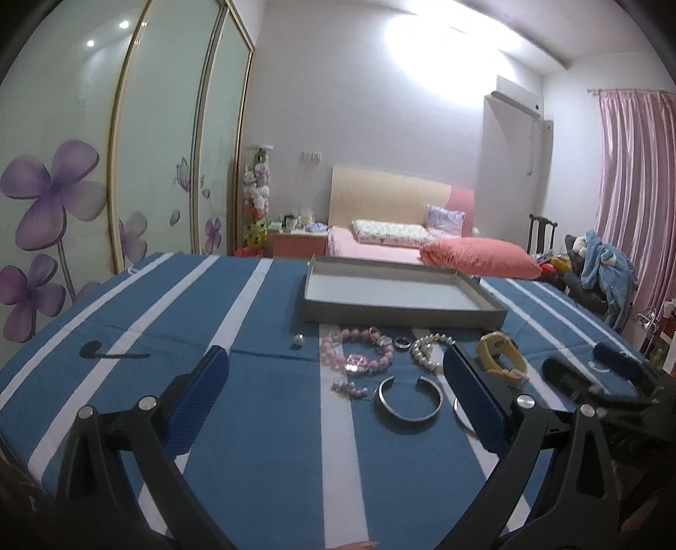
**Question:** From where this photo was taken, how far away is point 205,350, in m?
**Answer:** Looks like 0.264 metres.

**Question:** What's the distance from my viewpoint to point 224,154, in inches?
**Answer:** Roughly 69.9 inches from the viewpoint.

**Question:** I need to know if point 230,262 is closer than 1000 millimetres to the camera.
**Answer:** yes

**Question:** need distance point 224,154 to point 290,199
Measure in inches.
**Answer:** I get 30.1 inches.

